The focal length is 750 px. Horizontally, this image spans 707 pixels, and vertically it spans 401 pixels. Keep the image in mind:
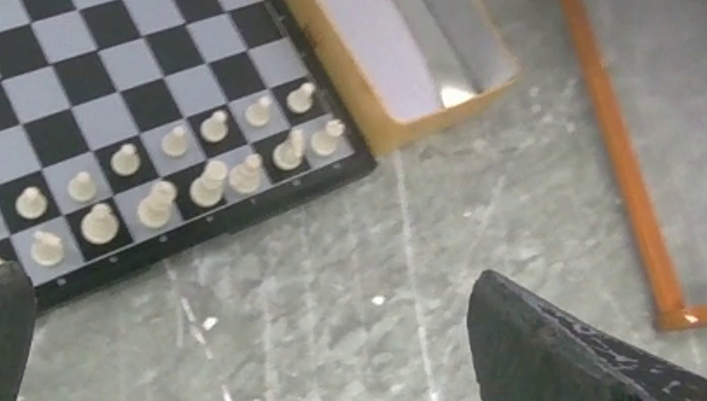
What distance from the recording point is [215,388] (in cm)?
43.6

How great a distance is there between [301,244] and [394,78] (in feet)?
0.502

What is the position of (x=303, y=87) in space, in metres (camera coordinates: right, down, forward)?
(-0.035, -0.077, 0.509)

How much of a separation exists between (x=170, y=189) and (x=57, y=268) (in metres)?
0.079

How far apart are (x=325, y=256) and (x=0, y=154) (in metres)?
0.212

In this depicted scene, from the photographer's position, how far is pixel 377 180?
20.76 inches

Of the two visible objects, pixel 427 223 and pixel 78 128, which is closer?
pixel 78 128

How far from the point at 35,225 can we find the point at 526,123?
37.1cm

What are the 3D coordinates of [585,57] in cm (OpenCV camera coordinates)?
(18.2, -11.4, 61.3)

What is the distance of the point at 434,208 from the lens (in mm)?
536

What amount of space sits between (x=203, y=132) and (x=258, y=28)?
9.4 centimetres

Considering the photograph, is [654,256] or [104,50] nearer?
[104,50]

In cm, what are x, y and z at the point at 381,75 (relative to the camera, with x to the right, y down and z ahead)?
(1.9, -9.3, 55.6)

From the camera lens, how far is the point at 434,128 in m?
0.545

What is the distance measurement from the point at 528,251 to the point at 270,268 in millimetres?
193

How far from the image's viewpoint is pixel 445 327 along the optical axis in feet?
1.657

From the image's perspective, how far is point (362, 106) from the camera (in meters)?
0.508

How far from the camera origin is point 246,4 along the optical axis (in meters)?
0.521

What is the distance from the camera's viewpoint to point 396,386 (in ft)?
1.567

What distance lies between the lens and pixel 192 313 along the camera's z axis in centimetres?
44.6

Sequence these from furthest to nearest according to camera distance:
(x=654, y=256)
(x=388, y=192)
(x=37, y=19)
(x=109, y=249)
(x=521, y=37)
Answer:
(x=521, y=37) > (x=654, y=256) > (x=388, y=192) > (x=37, y=19) > (x=109, y=249)

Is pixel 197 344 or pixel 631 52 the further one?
pixel 631 52

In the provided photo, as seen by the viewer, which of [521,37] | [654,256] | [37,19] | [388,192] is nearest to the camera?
[37,19]
